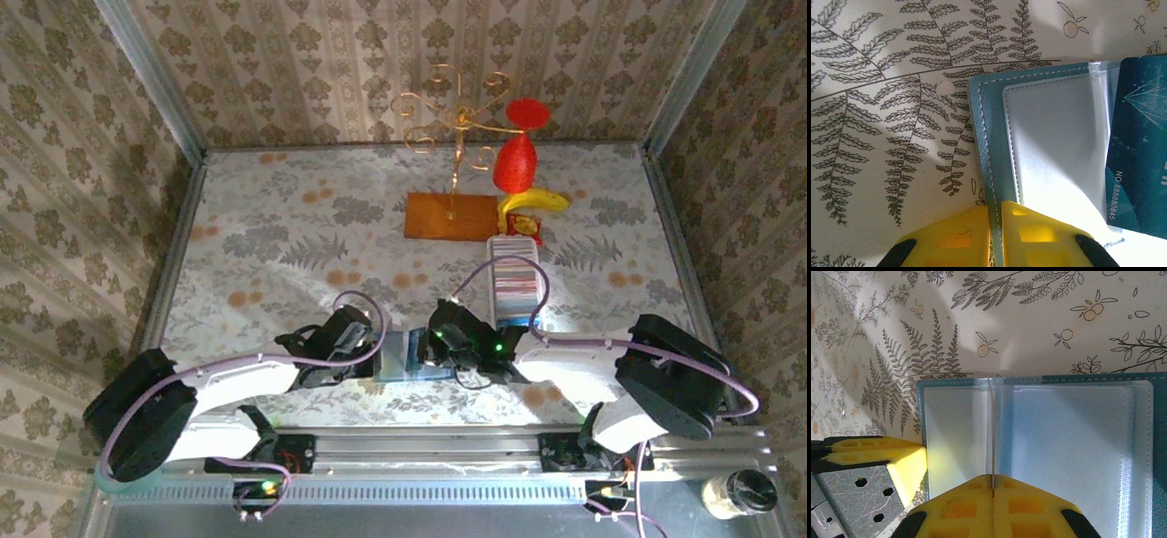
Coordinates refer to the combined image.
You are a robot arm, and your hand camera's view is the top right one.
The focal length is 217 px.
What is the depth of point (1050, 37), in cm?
10.0
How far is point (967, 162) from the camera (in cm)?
8.9
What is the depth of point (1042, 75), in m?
0.095
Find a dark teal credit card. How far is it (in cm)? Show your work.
Pixel: (1139, 150)
Opposite edges: (1136, 57), (1136, 231)
Size in pixels = 231 - 57 = 174 px
True size: about 8.8 cm
Depth = focal length * true size / size in pixels = 217 * 8.8 / 174 = 11.0 cm
